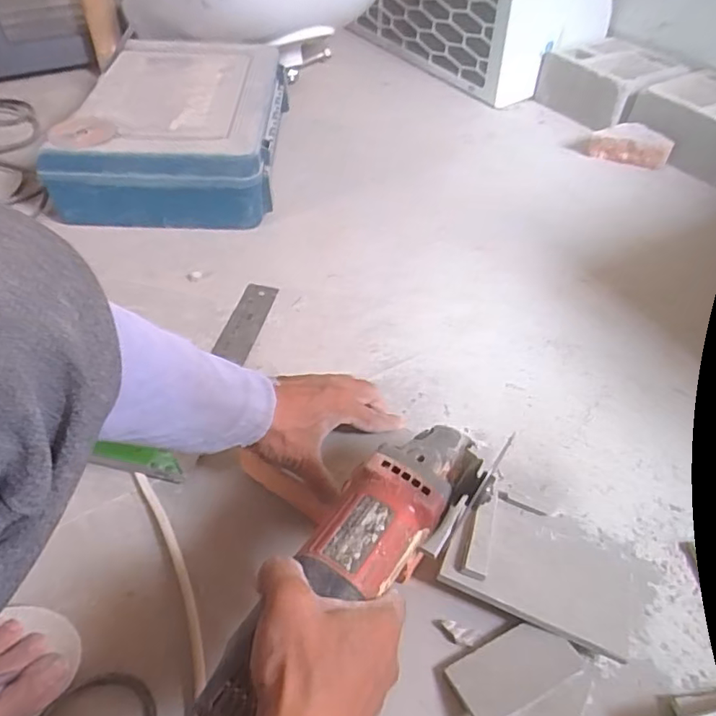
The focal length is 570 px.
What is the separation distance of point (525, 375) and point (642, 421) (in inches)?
5.25

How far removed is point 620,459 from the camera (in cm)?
59.0

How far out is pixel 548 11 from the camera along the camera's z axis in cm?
111.0

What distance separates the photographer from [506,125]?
1.136 meters

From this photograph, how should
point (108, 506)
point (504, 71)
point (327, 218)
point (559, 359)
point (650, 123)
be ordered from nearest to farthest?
point (108, 506) < point (559, 359) < point (327, 218) < point (650, 123) < point (504, 71)

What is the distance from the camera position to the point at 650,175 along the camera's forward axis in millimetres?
1007

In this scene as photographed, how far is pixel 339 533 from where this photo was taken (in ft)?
1.190

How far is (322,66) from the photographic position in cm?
129.5

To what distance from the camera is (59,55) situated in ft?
3.783

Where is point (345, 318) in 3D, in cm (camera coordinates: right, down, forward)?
(-1.6, -5.0, 72.6)

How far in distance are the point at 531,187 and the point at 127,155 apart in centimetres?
63.8

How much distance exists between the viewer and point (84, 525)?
514 mm

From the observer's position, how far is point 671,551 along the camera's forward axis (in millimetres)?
521

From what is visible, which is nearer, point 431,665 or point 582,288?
point 431,665

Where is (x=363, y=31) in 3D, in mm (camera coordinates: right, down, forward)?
(13, -802, 1402)

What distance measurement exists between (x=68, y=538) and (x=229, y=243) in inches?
18.11

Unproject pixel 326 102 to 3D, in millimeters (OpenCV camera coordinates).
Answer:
(-67, -544, 1214)

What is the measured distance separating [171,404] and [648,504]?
452 millimetres

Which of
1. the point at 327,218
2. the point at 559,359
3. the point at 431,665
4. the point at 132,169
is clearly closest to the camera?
the point at 431,665

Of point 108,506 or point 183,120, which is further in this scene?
point 183,120

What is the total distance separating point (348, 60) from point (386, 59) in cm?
8.9

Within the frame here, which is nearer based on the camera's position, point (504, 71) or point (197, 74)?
point (197, 74)

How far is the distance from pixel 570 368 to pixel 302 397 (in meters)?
0.370
